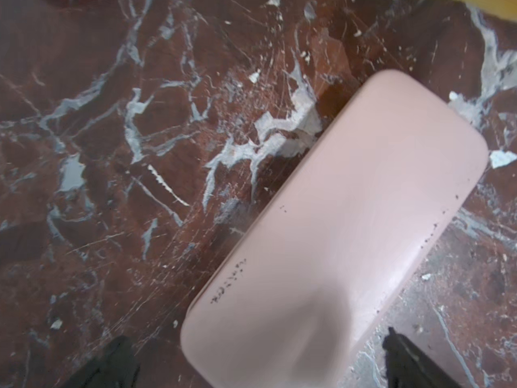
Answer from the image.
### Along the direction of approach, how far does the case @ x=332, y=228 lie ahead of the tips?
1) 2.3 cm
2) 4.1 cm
2

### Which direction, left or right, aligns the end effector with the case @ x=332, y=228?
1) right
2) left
1

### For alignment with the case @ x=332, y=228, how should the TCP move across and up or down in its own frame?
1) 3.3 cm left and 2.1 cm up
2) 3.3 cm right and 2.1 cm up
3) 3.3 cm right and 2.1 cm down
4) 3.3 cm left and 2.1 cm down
2

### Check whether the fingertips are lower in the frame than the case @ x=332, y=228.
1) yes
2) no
1

